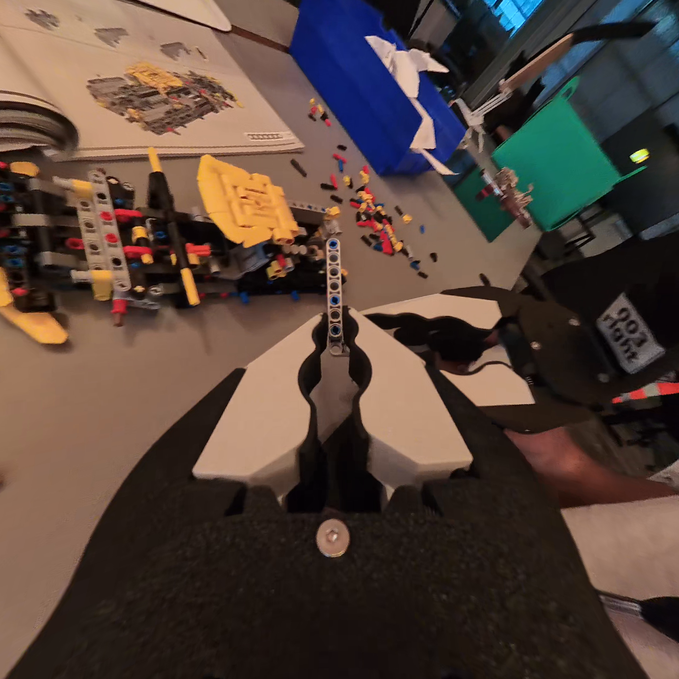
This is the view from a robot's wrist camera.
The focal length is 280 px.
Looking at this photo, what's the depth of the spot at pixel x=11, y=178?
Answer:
Maybe 6.1 inches.
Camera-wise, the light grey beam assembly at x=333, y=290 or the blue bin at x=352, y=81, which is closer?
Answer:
Closer: the light grey beam assembly
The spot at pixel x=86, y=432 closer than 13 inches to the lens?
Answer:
yes
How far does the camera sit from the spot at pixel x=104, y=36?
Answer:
10.3 inches from the camera.
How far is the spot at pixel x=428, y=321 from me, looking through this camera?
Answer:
I'd estimate 7.1 inches.
